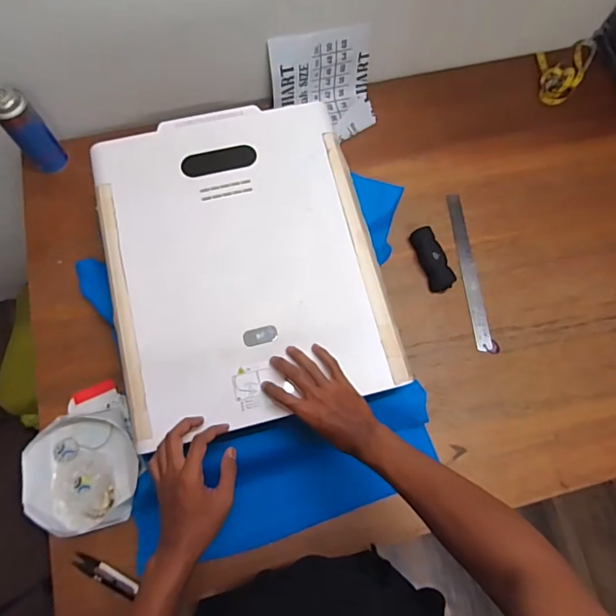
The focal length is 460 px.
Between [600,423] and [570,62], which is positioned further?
[570,62]

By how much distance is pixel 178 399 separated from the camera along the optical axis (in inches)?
25.82

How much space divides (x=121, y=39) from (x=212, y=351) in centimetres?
63.9

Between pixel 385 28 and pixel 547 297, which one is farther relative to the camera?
pixel 385 28

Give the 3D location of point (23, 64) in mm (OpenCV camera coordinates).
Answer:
(-507, -434, 818)

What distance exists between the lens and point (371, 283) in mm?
703

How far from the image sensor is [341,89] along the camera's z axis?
3.293ft

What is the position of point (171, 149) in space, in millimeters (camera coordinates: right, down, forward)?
(-226, -261, 758)

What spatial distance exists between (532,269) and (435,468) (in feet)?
1.850

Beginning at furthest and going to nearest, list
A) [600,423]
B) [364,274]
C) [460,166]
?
[460,166], [600,423], [364,274]

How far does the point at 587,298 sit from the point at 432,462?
23.58 inches

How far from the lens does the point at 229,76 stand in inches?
39.50

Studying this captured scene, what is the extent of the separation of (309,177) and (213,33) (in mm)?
432

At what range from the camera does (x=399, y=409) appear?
759 mm

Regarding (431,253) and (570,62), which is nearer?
(431,253)

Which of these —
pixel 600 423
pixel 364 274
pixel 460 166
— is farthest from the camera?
pixel 460 166

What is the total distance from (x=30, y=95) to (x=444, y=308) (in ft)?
2.888

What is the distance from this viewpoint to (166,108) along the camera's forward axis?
3.336 ft

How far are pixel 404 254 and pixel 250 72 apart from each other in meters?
0.526

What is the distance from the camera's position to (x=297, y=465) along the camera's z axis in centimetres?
75.0

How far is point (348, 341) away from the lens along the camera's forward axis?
0.689 metres

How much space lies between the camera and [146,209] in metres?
0.722

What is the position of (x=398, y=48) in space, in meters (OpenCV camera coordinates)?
(0.203, -0.585, 1.034)
